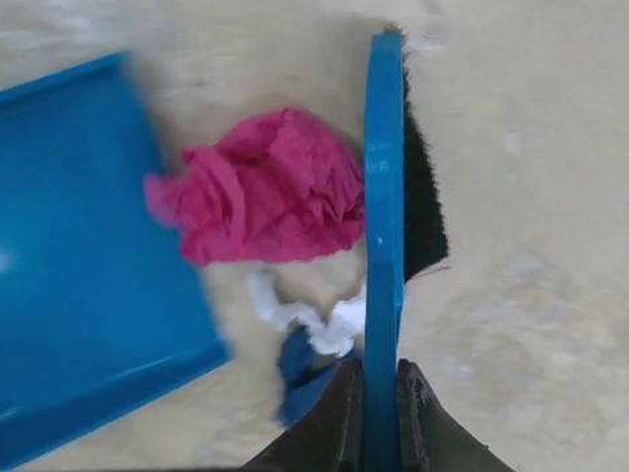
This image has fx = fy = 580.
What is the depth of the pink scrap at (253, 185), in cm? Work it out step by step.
Physical span ~ 4.9 cm
Opposite edges: (236, 125), (275, 262)
Apparent span = sqrt((275 - 236)**2 + (262 - 125)**2) = 142 px
Distance = focal length * physical span / apparent span = 580 * 4.9 / 142 = 20.0 cm
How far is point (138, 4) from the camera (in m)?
0.179
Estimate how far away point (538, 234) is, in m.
0.250
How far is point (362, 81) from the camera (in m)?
0.203
